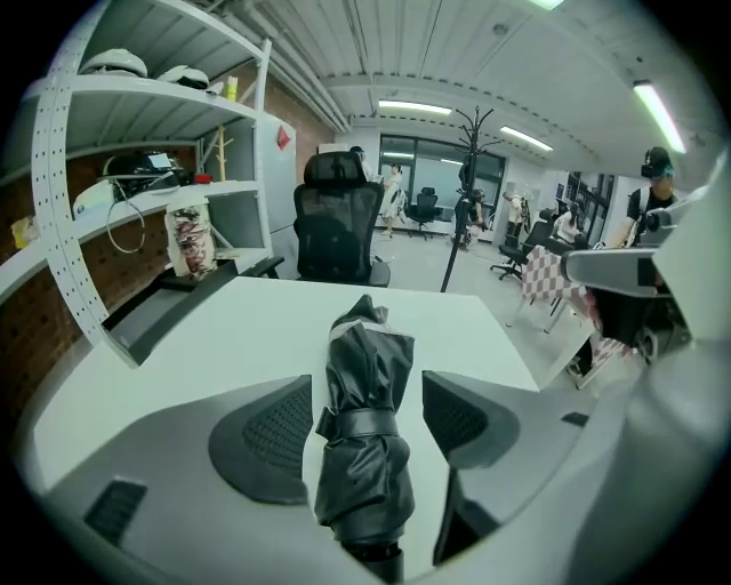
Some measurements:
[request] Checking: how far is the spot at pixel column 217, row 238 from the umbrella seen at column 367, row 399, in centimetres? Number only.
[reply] 151.9
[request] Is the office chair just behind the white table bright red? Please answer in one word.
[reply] No
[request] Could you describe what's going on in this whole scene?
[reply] A gripper's two grey jaws are positioned on either side of a folded black umbrella on a white table. A black mesh office chair stands behind the table, with metal shelves holding assorted items on the left. Further back is a bright workspace with more chairs, a dark coat stand, several people, and a table with a red-and-white checkered cloth.
